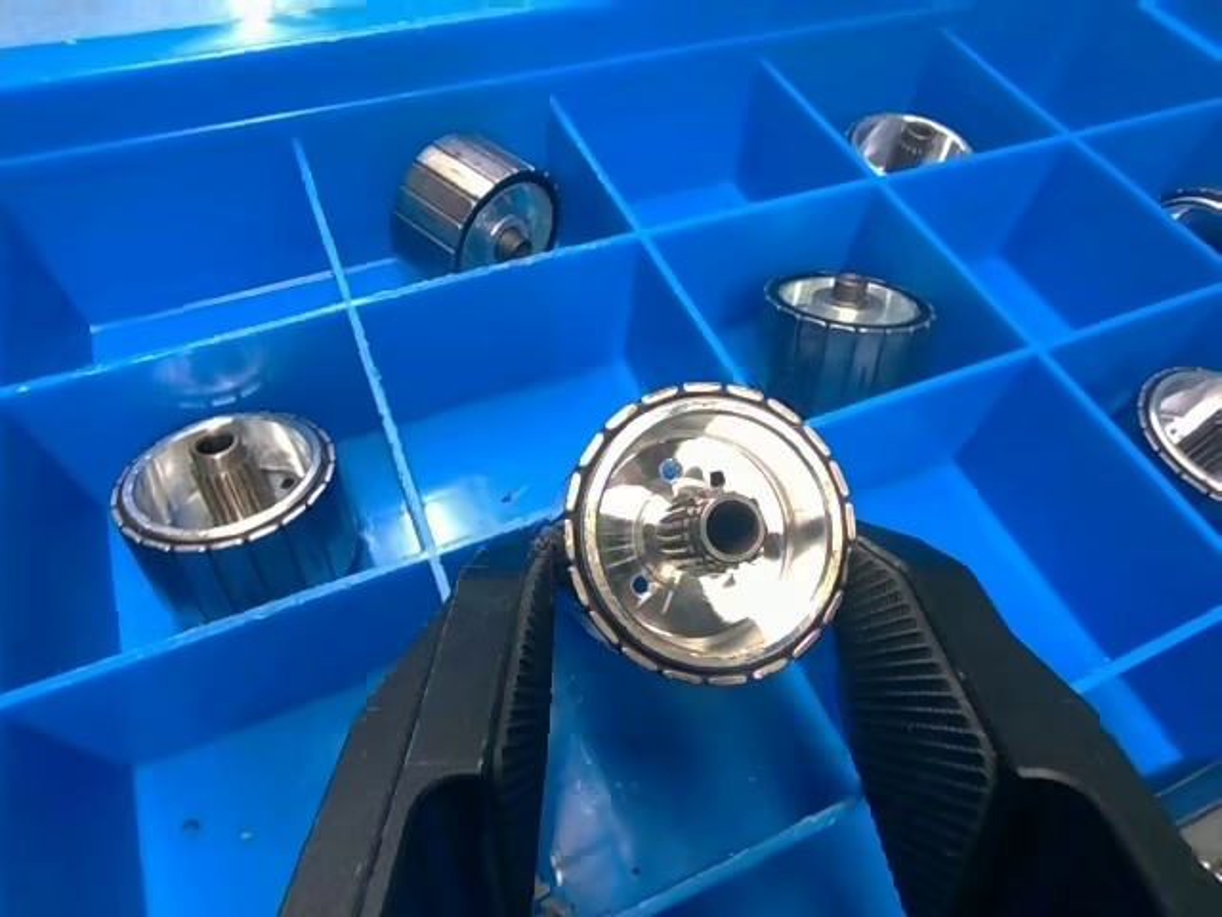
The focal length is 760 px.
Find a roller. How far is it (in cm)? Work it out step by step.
Location: (707, 533)
Opposite edges: (676, 678), (736, 386)
Span in the image = sqrt((736 - 676)**2 + (678 - 386)**2) = 298 px
True span ~ 3.7 cm
Distance from the camera = focal length * true span / span in the image = 760 * 3.7 / 298 = 9.4 cm
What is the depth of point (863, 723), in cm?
8.2
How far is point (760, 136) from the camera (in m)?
0.182
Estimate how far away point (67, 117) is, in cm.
12.2
